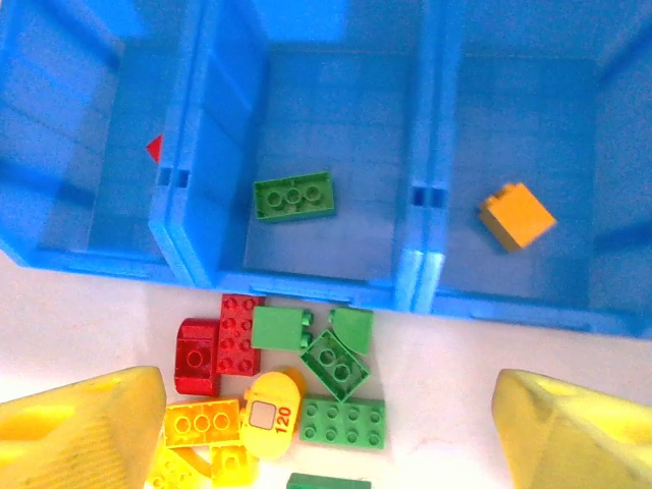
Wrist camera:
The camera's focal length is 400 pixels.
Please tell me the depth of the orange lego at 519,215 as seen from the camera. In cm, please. Roughly 28.7 cm.
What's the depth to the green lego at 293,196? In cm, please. Looks like 33.1 cm.
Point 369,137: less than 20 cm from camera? no
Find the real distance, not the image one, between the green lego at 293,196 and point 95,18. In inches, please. approx 8.9 in
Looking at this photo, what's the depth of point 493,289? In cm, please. I'd estimate 31.5 cm.
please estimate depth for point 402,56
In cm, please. 34.5 cm.
